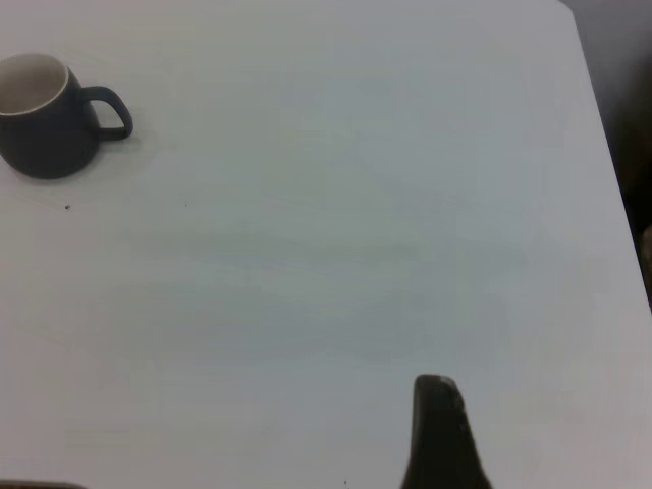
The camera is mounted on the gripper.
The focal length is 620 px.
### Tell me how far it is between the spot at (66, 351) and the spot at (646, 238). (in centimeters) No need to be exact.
96

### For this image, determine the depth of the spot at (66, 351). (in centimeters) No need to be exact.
50

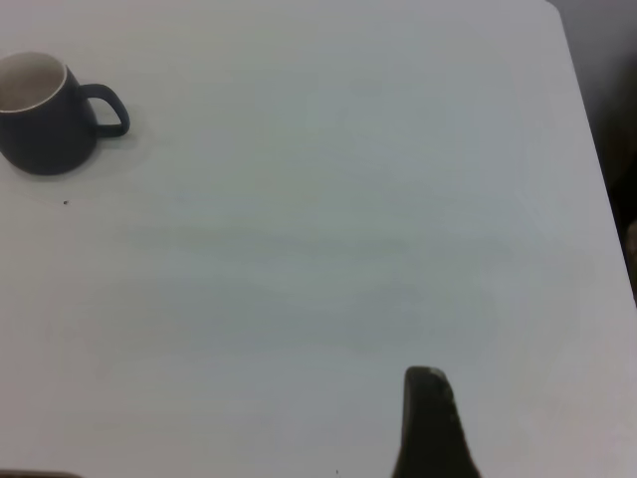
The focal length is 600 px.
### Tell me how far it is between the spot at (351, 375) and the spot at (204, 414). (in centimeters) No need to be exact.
12

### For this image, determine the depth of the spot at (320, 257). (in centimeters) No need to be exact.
54

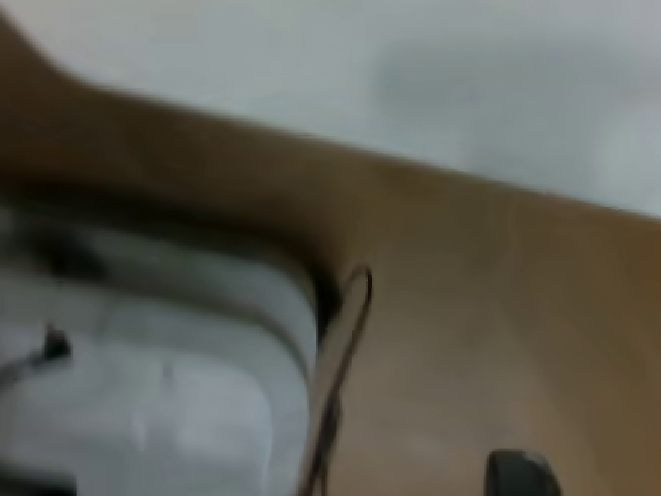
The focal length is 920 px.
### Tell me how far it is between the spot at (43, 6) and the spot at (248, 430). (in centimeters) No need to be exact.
19

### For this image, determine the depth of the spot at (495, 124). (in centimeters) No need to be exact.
37

